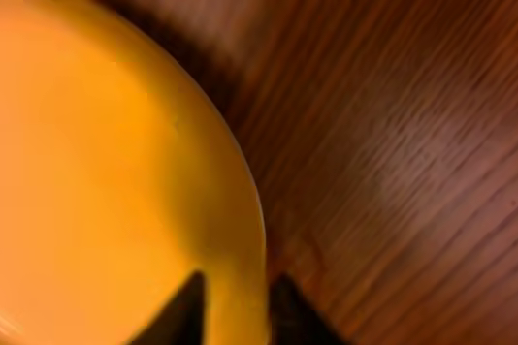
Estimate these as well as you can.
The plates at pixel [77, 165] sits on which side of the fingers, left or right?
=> Left, as far as I can tell.
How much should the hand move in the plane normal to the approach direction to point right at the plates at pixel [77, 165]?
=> Move the gripper 2.4 inches to the left and 0.9 inches up.
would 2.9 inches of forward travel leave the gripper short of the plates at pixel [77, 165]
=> no
